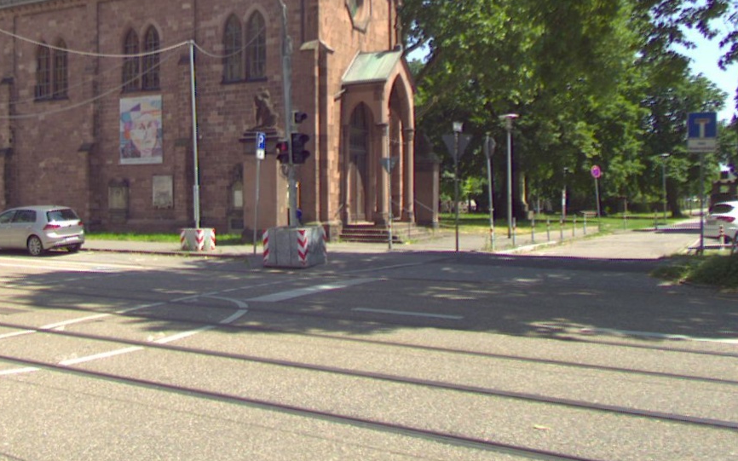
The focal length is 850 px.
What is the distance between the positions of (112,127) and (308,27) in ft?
29.3

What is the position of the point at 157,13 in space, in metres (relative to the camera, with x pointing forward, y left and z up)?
(31.10, 7.94, 8.01)

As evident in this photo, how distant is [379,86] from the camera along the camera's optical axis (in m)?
30.6

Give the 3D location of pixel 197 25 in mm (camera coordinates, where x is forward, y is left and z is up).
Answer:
(30467, 6231, 7334)

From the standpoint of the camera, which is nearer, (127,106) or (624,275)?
(624,275)

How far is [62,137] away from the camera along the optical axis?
3290 cm

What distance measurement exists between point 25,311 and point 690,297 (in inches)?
412

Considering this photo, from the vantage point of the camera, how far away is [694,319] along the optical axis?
37.8ft

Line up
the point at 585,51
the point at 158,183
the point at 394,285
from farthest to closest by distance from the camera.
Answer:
the point at 158,183
the point at 585,51
the point at 394,285

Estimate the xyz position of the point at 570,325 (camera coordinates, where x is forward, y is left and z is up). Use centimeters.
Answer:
(1073, -226, -105)

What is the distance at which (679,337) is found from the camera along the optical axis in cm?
1000

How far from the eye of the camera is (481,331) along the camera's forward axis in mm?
10108

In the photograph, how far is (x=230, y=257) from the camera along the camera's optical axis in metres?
22.9

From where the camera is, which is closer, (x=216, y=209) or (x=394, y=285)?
(x=394, y=285)

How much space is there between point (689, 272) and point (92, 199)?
22.0 m

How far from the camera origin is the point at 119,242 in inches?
1152

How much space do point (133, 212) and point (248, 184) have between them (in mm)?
7257

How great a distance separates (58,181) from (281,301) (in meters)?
23.2

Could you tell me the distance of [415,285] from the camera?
1658 cm

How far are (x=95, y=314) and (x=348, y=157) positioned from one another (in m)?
21.0

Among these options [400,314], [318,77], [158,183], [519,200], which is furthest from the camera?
[519,200]

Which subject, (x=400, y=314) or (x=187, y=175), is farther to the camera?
(x=187, y=175)

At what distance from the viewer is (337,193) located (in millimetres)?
30668
